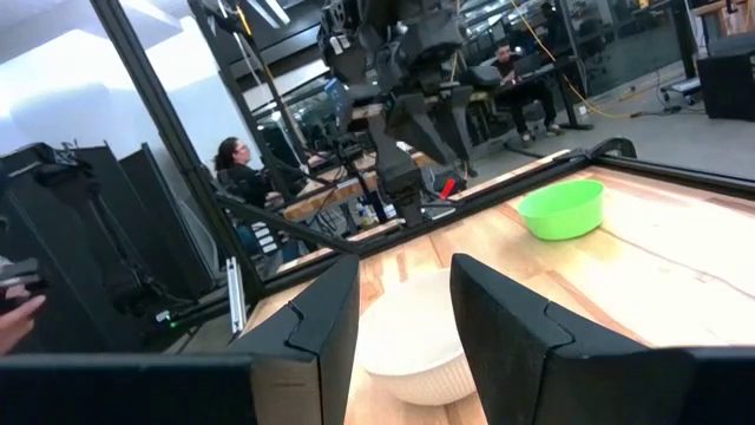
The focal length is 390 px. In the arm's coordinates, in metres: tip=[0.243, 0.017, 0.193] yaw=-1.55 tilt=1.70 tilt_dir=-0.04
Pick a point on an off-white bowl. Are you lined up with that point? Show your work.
Off-white bowl: pixel (409, 352)
Where the gripper would land, going straight down: below the picture
Error right in the picture ~ -0.058 m
Error up in the picture ~ 0.263 m
Picture right, in the arm's axes = (cos(yaw), sin(yaw)) = (cos(-1.55), sin(-1.55)) = (0.021, -1.000)
Picture up, in the arm's axes = (-sin(yaw), cos(yaw)) = (1.000, 0.021)
Move = error right * picture right + error up * picture up = -0.058 * (0.021, -1.000) + 0.263 * (1.000, 0.021) = (0.262, 0.064) m
Goal = tip + move = (0.243, 0.017) + (0.262, 0.064) = (0.505, 0.081) m
Length of the move = sqrt(0.262**2 + 0.064**2) = 0.270 m
Lined up (within 0.02 m)? 0.270 >= 0.02, so no
